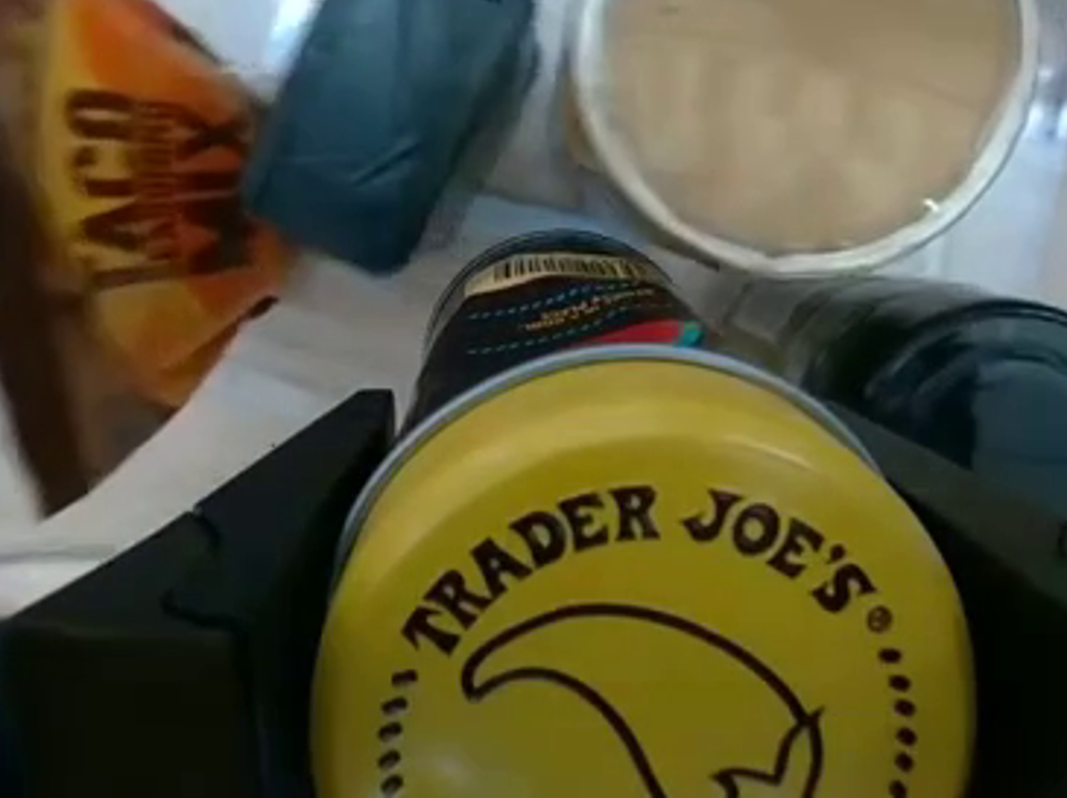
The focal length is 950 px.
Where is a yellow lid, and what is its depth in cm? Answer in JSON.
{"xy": [647, 612], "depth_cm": 6.4}
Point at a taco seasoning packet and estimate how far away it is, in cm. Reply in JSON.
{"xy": [130, 267], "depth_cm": 16.0}
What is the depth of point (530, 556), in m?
0.063
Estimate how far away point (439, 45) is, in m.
0.148
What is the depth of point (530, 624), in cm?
6.4
